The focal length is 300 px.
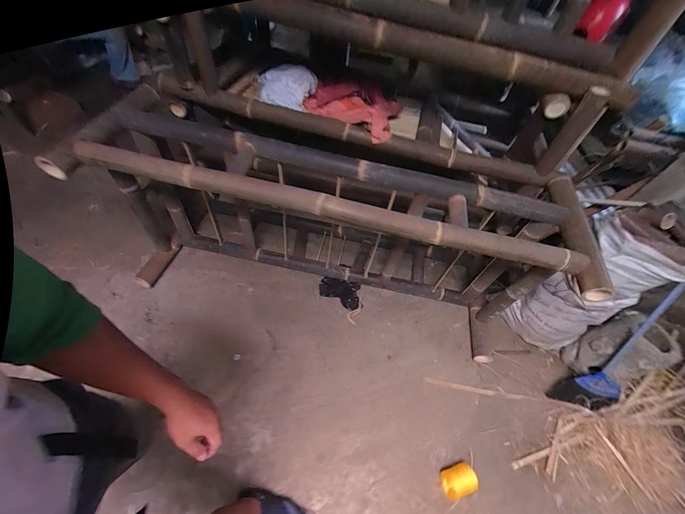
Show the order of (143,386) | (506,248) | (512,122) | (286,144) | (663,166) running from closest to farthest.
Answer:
(143,386) → (506,248) → (286,144) → (663,166) → (512,122)

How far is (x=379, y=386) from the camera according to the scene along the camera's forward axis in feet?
4.323

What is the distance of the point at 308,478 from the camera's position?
1078 millimetres

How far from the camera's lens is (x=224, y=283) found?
1.463 meters

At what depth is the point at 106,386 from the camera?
1.450 feet

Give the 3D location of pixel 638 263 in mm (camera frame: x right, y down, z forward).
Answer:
(1020, 21, 1017)

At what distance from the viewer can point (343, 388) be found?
128.4 cm

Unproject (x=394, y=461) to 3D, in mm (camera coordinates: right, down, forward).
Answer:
(201, 797, 1150)

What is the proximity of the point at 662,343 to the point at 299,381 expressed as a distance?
1.565 meters

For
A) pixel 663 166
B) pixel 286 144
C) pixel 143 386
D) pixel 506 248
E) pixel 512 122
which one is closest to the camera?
pixel 143 386

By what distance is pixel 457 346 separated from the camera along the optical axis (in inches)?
57.69

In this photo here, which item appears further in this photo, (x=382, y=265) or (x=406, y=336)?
(x=382, y=265)

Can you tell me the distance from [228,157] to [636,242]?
1478mm

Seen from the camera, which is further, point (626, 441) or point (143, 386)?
point (626, 441)

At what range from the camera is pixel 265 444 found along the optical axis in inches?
44.22

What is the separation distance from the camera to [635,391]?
1.413 m

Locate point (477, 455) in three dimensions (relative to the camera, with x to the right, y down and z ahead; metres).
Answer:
(0.547, 0.802, 1.192)

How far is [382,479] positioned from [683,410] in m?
1.510

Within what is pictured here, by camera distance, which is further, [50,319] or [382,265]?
[382,265]

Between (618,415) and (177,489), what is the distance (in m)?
1.834

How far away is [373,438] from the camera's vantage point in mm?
1193

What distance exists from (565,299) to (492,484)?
2.615 ft

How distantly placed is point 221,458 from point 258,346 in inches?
16.61
